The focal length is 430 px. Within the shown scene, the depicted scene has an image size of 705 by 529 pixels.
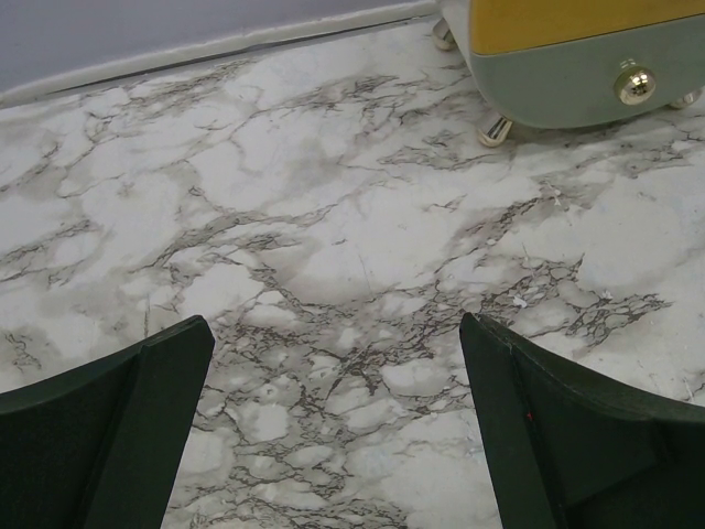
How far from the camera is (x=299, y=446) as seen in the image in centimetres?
24.7

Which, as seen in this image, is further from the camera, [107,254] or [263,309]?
[107,254]

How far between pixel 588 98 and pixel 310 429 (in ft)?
0.922

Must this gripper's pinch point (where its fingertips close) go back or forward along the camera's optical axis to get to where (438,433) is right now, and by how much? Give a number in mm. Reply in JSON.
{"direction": "forward", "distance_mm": 94}

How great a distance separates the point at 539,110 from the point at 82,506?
0.315 m

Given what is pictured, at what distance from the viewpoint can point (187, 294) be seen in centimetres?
30.0

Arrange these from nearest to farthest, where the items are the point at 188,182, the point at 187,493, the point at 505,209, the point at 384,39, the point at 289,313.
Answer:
the point at 187,493, the point at 289,313, the point at 505,209, the point at 188,182, the point at 384,39

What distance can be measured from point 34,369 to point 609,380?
33.2 centimetres

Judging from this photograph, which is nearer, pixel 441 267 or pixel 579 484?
pixel 579 484

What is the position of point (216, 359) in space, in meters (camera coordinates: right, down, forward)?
(-0.090, 0.057, 0.276)

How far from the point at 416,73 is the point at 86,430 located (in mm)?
385

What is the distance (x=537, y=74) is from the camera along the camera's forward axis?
0.265 metres

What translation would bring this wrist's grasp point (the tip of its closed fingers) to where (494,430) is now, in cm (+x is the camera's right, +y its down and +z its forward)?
(4.5, 2.6, -3.0)

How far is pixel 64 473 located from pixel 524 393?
9.2 centimetres

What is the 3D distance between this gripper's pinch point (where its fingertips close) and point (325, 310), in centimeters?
13.7

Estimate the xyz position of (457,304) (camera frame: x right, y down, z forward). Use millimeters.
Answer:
(65, 22, 279)

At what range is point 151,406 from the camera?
0.104 m

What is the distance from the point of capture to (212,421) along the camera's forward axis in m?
0.258

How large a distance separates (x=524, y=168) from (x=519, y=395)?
0.264 m

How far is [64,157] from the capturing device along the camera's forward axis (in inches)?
14.81

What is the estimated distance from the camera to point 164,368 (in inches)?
4.39

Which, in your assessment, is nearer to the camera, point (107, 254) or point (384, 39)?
point (107, 254)

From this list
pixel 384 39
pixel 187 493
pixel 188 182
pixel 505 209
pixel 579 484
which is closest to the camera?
pixel 579 484

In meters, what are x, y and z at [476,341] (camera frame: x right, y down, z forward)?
(0.038, 0.022, 0.135)

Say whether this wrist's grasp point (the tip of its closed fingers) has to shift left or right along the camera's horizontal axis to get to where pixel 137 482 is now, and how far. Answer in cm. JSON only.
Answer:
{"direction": "left", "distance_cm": 4.3}

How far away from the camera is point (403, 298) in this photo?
28.5cm

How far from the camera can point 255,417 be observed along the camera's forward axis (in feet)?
0.842
